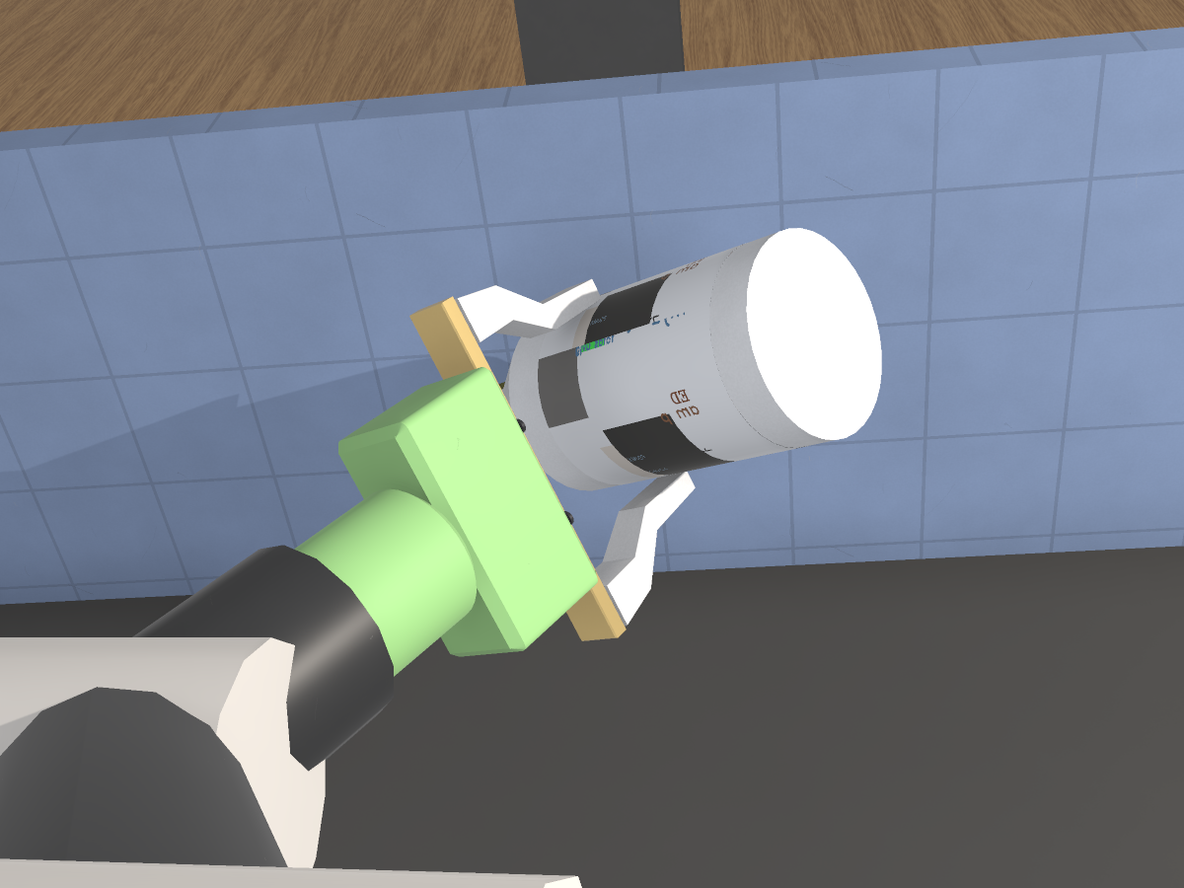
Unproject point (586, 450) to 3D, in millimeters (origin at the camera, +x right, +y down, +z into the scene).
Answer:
(-2, 2, 476)

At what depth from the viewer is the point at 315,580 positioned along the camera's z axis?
0.363 m

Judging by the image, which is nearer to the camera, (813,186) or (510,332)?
(510,332)

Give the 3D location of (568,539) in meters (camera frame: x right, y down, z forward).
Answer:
(-0.007, 0.030, 0.433)

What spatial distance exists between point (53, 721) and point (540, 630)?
0.163 metres

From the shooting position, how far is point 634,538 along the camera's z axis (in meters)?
0.471

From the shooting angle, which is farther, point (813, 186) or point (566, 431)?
point (813, 186)

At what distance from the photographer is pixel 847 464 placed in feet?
1.917

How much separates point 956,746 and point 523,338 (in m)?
0.227

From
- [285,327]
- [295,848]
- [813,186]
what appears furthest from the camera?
[285,327]

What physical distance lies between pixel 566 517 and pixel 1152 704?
0.838 feet

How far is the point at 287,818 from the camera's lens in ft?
1.123

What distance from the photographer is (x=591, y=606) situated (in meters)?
0.453

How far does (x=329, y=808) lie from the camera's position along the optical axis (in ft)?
1.748

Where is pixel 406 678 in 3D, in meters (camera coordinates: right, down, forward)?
(-0.080, 0.101, 0.587)

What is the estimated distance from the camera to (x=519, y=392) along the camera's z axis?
48.8cm

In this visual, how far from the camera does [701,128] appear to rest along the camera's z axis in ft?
1.641

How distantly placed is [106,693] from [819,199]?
320mm

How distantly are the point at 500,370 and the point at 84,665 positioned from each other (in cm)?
27.0

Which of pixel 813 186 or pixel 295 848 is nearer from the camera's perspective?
pixel 295 848

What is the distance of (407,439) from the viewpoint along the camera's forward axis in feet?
1.304

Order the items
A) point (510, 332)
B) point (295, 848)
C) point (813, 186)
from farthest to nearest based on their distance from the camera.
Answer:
point (813, 186) > point (510, 332) > point (295, 848)

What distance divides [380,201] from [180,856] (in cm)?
38.6
